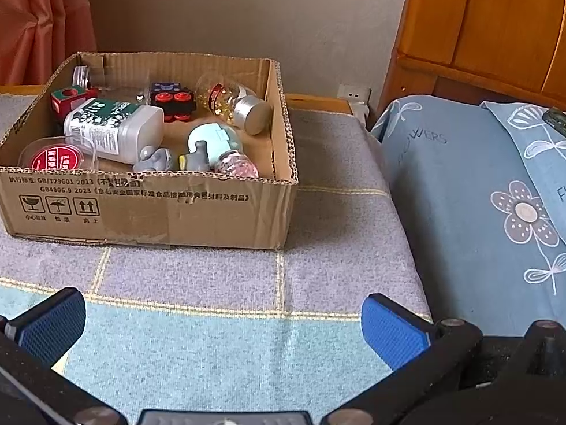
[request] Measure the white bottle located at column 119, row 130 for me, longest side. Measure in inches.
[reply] 3.9
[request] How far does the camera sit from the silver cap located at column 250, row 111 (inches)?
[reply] 17.8
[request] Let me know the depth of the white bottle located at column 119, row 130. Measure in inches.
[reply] 15.2
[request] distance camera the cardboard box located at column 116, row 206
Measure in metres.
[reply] 0.333
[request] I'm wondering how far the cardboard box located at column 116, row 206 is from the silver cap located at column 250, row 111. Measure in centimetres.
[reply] 19.0
